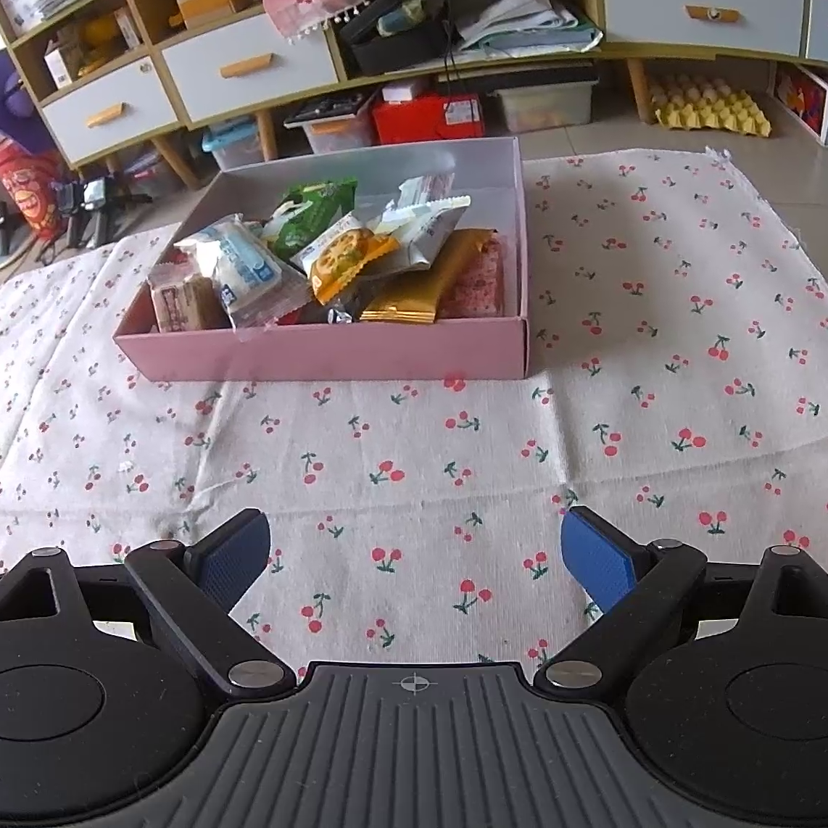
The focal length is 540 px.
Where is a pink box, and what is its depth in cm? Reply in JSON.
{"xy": [477, 348], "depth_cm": 26.8}
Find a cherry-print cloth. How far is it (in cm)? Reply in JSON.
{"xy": [706, 397], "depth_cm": 25.0}
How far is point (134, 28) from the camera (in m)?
0.948
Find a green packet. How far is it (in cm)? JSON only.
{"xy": [328, 201], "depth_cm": 35.0}
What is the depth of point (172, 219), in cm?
117.0
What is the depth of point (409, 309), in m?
0.263
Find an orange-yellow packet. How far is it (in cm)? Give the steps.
Pixel: (348, 246)
Edge pixels: (308, 281), (371, 231)
Apparent size = √((371 − 308)² + (281 − 231)²) = 80 px
Physical size ≈ 4.2 cm
Distance from the camera = focal length × physical size / apparent size = 540 × 4.2 / 80 = 28.4 cm
